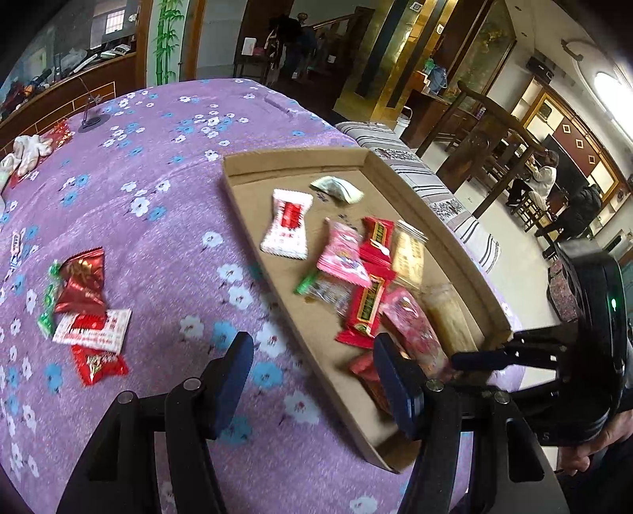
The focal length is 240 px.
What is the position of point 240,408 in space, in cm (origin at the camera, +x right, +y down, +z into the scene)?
(-4.9, 9.2, 14.2)

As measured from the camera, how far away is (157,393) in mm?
128

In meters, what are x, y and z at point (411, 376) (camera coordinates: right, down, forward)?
(0.039, 0.040, 0.083)

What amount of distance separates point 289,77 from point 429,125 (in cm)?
189.7

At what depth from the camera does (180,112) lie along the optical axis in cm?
33.3

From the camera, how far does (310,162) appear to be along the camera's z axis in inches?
10.90

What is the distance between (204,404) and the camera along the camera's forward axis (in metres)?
0.068

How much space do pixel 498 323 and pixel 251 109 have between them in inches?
20.64

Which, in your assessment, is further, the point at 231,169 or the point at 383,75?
the point at 383,75

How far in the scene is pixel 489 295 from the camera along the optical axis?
0.714 ft

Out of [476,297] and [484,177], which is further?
[484,177]

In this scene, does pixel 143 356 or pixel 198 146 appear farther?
pixel 198 146

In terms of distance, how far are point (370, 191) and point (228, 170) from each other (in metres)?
0.182

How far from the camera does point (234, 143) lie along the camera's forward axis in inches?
11.92

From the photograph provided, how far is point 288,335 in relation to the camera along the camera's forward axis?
18.0cm

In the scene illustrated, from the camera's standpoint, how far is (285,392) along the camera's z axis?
6.14 inches

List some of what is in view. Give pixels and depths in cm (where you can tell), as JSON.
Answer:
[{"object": "small stand", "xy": [91, 119]}, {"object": "shallow cardboard tray", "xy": [245, 198], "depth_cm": 24.0}]

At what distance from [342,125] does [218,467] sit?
1005 millimetres
